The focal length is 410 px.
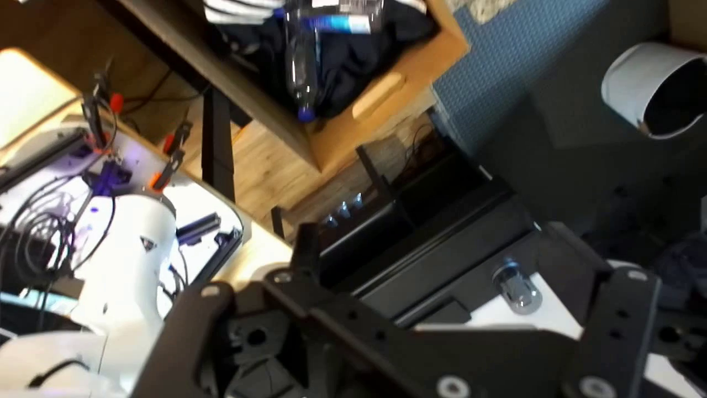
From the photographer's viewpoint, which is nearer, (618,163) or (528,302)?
(528,302)

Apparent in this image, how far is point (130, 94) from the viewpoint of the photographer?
156.9 cm

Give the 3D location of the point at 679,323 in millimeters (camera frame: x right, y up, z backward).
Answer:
(89, -34, -112)

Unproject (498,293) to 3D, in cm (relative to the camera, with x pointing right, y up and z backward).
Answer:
(57.8, -38.0, -164.4)

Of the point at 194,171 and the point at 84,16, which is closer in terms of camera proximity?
the point at 84,16

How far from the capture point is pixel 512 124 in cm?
214.1

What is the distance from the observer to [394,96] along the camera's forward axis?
2.210ft

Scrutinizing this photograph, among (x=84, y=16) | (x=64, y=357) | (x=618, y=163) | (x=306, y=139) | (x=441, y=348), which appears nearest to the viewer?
(x=441, y=348)

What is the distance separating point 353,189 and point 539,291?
3.388ft

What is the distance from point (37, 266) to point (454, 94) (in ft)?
5.663

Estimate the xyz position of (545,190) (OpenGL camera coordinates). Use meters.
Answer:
(1.166, 0.058, -2.487)

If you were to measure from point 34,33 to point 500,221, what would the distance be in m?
1.739

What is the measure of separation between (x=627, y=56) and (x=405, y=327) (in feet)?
5.721

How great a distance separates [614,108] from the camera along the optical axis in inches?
83.87

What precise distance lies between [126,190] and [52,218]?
0.128 m

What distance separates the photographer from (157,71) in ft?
5.091

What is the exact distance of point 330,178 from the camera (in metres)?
2.080

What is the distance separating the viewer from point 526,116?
2.136 metres

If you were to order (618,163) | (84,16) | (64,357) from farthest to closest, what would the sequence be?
(618,163), (84,16), (64,357)

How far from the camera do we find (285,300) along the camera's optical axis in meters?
0.105

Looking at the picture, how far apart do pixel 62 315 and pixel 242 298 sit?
2.627 feet

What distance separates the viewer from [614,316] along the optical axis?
9.1 centimetres
